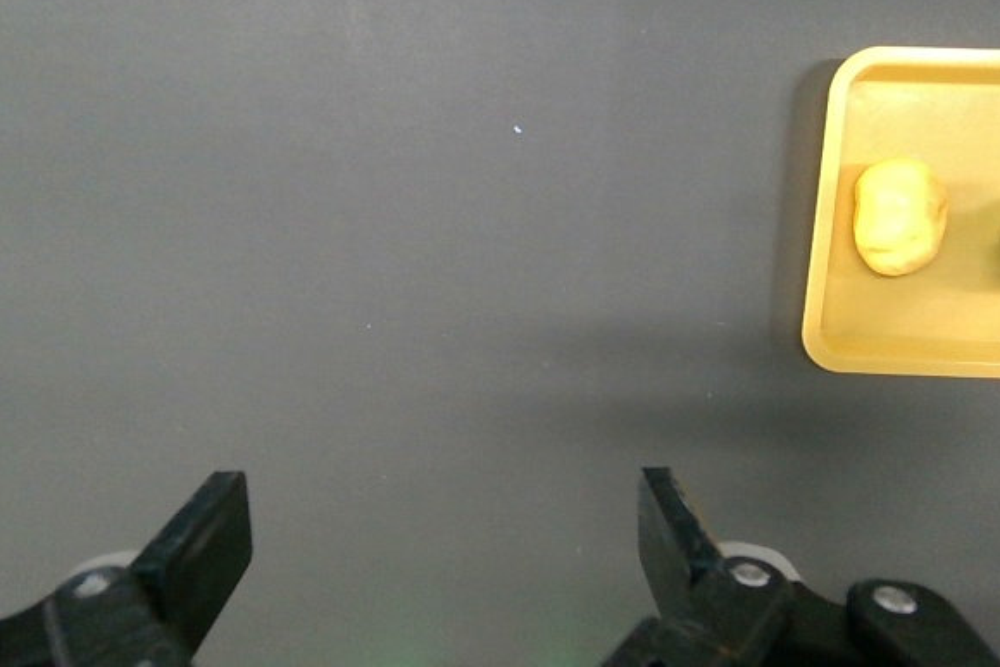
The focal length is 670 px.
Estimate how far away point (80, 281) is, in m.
0.601
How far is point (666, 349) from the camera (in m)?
0.590
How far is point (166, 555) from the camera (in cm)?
11.5
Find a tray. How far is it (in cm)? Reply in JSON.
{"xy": [949, 107], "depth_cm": 53.9}
